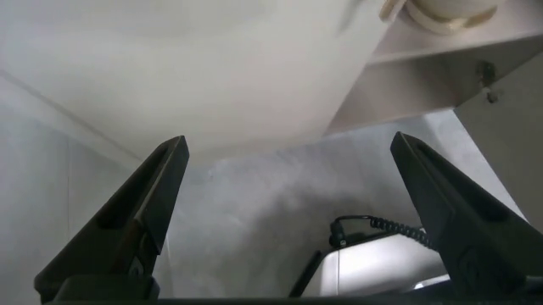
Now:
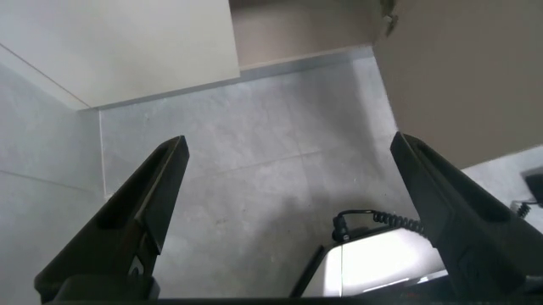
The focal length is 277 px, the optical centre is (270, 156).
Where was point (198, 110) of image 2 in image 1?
[266, 170]
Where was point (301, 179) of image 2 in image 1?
hidden
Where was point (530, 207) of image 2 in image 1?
out of view
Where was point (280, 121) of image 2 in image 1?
[352, 182]
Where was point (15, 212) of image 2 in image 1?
out of view
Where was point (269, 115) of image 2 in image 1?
[340, 176]
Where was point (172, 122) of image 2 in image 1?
[238, 183]
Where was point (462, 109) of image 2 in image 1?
out of view
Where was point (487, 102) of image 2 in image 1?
out of view
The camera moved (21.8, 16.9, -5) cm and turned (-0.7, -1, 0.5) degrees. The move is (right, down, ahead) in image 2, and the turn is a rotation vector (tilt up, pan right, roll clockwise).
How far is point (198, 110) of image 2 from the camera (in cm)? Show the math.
Same point in image 1: (266, 170)
Lens distortion: small
With the camera's turn undone = (266, 170) rotated by (0.7, 1, -0.5) degrees = (271, 167)
Disparity in x = 271 - 198 = 73 px
Pixels from centre = 271 - 270 = 1 px
Depth = (focal length * move right - pixels from centre * move ahead) / disparity = (277 * 21.8 - 1 * (-5)) / 73 = (6038.6 - (-5)) / 73 = 6043.6 / 73 = 82.8 cm
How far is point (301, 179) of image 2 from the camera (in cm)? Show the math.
Same point in image 1: hidden, so can't triangulate
Depth by eye: about 78.6 cm
